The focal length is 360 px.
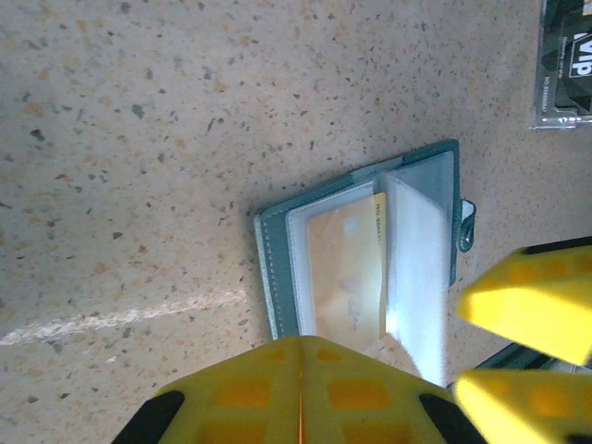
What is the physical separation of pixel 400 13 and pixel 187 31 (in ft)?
0.37

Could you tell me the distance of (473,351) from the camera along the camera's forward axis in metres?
0.33

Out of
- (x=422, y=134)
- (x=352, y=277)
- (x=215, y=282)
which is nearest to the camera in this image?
(x=215, y=282)

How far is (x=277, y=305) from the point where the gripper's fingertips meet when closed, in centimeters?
6.3

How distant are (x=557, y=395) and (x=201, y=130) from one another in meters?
0.14

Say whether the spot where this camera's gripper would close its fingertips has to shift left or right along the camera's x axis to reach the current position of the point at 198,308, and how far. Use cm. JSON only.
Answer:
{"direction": "left", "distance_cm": 3.9}

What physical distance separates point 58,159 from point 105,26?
0.04 meters

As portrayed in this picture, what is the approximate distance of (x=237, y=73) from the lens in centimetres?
13.0

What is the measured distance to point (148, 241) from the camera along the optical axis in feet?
0.40

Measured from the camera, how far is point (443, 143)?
0.22 metres

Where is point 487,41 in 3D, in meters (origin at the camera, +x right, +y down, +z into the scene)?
(0.125, -0.118, 0.233)

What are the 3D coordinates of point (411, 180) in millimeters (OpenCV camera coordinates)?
(65, -23, 204)

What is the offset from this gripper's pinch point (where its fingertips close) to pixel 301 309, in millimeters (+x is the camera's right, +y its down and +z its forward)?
(1, 6, 73)

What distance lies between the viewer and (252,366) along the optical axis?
0.07 metres

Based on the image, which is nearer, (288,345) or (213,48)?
(288,345)

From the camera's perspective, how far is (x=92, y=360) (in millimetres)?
118

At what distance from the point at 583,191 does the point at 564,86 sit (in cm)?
22.8

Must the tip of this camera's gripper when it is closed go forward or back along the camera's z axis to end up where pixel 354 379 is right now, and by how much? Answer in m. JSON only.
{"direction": "back", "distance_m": 0.022}

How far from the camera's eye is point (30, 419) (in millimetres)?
110

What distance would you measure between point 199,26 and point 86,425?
140 millimetres

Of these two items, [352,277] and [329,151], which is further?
[352,277]

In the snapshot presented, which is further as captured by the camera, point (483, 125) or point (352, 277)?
point (483, 125)

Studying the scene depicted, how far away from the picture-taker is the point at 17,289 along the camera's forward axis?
101mm

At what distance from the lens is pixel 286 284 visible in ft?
0.52

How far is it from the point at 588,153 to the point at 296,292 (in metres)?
0.46

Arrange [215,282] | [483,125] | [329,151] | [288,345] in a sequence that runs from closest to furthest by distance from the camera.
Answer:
[288,345] < [215,282] < [329,151] < [483,125]

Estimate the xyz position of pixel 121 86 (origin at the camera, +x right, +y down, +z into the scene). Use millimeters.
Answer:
(-52, -41, 107)
